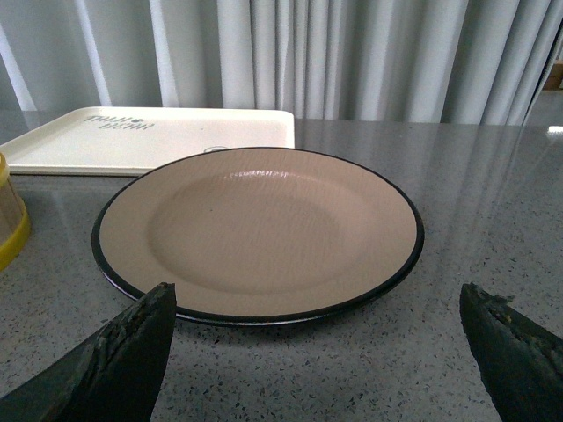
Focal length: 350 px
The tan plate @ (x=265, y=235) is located 172 mm from the end effector's fingertips.
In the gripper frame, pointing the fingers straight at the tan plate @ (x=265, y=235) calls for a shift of 21 mm left and 79 mm down.
